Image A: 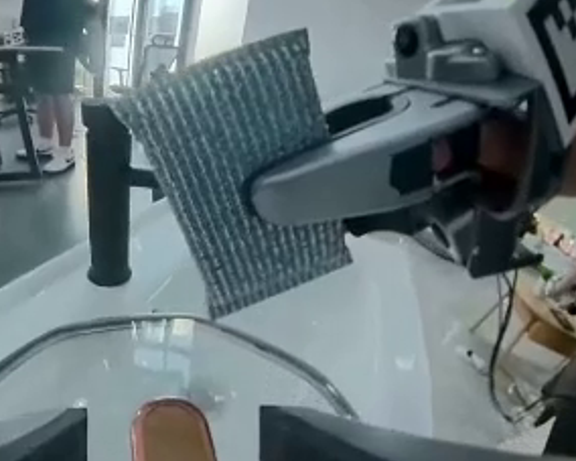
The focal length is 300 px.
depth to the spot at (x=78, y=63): 1.48 metres
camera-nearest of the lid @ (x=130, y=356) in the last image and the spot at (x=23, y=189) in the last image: The lid @ (x=130, y=356) in the last image
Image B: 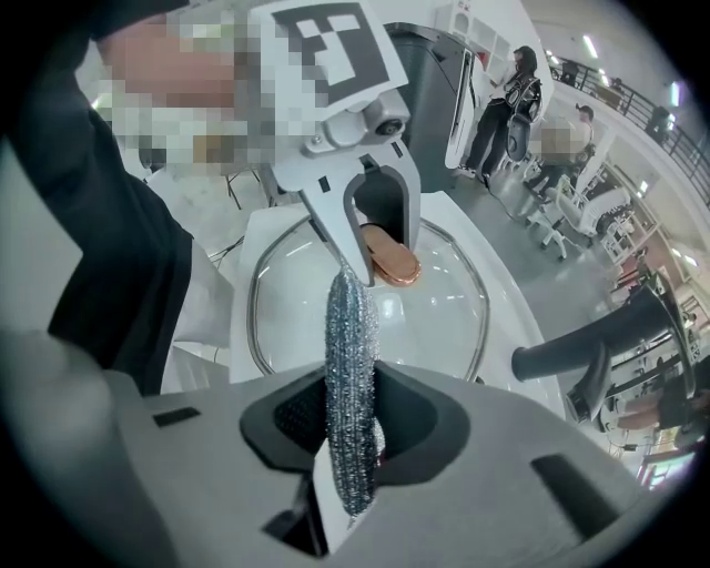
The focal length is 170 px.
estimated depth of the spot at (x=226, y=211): 1.42 metres
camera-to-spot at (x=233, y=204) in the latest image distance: 1.47 metres
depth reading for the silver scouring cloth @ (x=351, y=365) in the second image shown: 0.08 metres
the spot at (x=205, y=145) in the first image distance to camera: 0.13 metres
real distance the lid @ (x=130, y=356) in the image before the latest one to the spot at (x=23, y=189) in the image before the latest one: 1.83 metres
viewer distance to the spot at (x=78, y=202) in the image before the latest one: 1.42 metres
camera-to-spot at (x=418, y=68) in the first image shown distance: 0.16 metres
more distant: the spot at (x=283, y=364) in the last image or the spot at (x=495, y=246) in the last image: The spot at (x=495, y=246) in the last image
